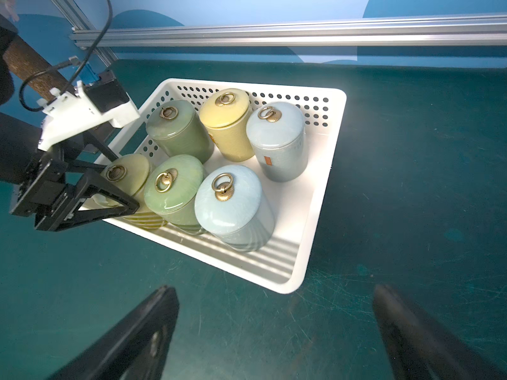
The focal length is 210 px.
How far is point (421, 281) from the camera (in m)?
0.245
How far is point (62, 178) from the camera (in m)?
0.223
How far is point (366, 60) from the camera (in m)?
0.448
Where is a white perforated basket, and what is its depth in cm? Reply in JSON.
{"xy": [274, 267], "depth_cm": 28.2}
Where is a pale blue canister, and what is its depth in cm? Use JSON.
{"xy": [234, 212], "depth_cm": 22.9}
